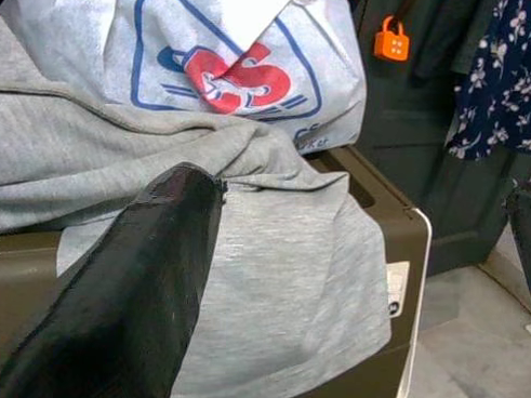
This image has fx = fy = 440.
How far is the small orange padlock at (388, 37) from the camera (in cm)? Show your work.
Actual size ≈ 6.6 cm
Edge pixels: (375, 36), (409, 40)
Apparent size = √((409 − 375)² + (40 − 36)²) = 34 px
Distance from the camera = focal length × actual size ÷ apparent size = 440 × 6.6 ÷ 34 = 85.4 cm
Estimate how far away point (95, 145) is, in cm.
24.0
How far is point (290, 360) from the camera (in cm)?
28.9
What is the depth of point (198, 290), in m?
0.089
